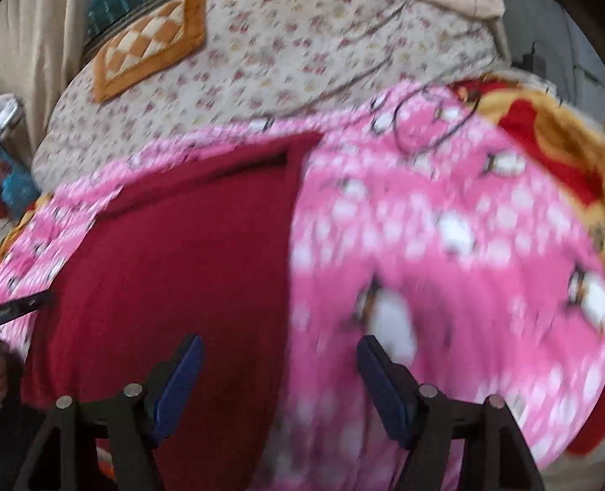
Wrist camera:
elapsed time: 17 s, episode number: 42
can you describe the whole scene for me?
an open two-fingered gripper faces a surface covered in pink patterned fabric, with a dark red cloth laid out on the left. behind that there's a pale floral-covered piece with an orange-bordered quilted piece on it, and a red and yellow fabric sits off to the right. a thin dark cable trails across the fabric toward the back.
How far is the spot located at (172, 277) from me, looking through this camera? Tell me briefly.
It's roughly 19.3cm from the lens.
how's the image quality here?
it's a bit soft and blurry, though the main shapes and colours are still easy to make out.
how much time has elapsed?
17 s
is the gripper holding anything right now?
no, its fingers are open with nothing gripped between them.
